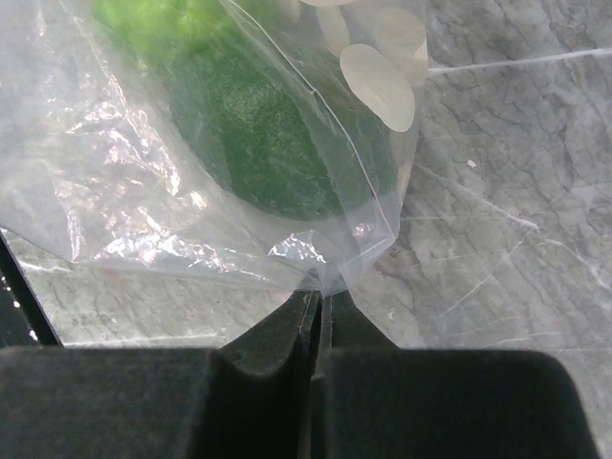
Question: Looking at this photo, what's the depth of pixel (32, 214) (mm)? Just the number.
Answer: 252

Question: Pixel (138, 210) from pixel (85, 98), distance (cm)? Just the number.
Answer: 6.9

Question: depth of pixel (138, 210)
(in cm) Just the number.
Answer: 24.0

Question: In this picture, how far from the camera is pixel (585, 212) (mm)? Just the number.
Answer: 198

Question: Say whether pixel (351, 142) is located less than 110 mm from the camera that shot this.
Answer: No

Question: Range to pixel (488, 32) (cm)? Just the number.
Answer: 20.0

